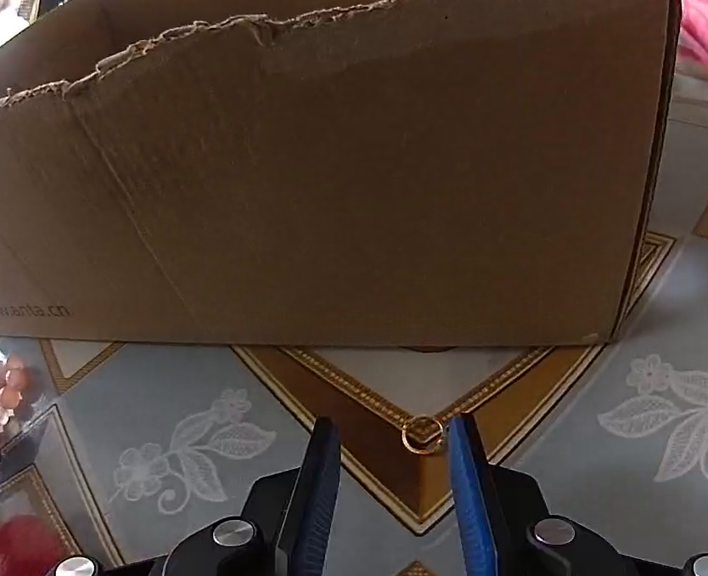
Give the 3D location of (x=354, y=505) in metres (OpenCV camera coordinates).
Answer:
(-0.001, 0.069, 0.156)

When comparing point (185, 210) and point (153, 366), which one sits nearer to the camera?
point (185, 210)

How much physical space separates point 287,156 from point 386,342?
8.5cm

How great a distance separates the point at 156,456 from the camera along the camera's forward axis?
0.18m

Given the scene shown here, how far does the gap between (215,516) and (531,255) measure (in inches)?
5.18

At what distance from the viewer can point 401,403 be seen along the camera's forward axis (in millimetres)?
177

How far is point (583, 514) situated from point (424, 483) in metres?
0.05

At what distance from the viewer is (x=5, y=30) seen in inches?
54.09

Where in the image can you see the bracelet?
[5, 395]

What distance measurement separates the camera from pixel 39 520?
0.555 feet

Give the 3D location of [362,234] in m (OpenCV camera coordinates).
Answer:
(0.002, -0.014, 0.142)

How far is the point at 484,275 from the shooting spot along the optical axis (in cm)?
14.7

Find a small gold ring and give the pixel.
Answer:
(423, 433)

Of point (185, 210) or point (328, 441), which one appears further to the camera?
point (185, 210)

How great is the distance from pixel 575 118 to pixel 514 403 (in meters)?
0.10

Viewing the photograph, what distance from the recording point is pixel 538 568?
0.06 m

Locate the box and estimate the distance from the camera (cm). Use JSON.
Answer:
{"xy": [298, 174], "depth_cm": 12.8}

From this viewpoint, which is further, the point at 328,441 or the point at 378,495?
the point at 378,495

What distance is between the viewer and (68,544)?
16.1cm

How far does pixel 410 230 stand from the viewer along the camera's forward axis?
138 mm
